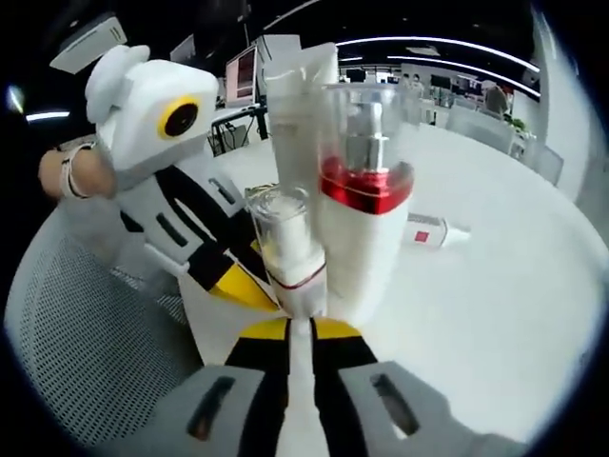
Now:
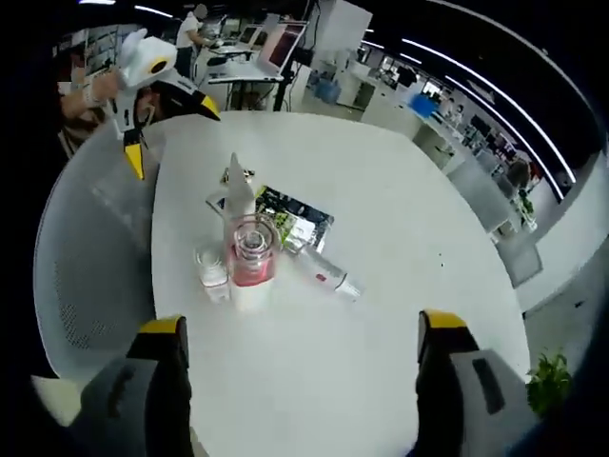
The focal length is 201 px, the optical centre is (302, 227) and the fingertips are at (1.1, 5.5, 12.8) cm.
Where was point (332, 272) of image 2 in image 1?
[431, 223]
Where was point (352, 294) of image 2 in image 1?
[461, 238]
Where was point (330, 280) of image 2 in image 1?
[433, 234]
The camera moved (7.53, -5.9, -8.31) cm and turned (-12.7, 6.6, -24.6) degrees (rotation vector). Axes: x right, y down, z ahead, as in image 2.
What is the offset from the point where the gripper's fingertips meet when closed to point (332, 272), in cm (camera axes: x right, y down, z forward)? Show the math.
Match in image 1: (431, 223)
Lens distortion: too large to triangulate
Depth ≈ 29.0 cm
Right of the camera ≈ 4.5 cm
Down from the camera ≈ 6.7 cm
From the fingertips = (right, down, depth) - fingertips = (4.5, 6.7, 29.0) - (1.1, 5.5, 12.8) = (3.4, 1.2, 16.2) cm
Would closing now pinch that exact spot? no
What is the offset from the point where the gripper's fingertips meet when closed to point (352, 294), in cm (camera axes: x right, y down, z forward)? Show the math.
Match in image 1: (461, 238)
Lens distortion: too large to triangulate
Depth ≈ 29.4 cm
Right of the camera ≈ 7.8 cm
Down from the camera ≈ 10.4 cm
From the fingertips = (right, down, depth) - fingertips = (7.8, 10.4, 29.4) - (1.1, 5.5, 12.8) = (6.7, 4.9, 16.6) cm
Would closing now pinch that exact spot? no
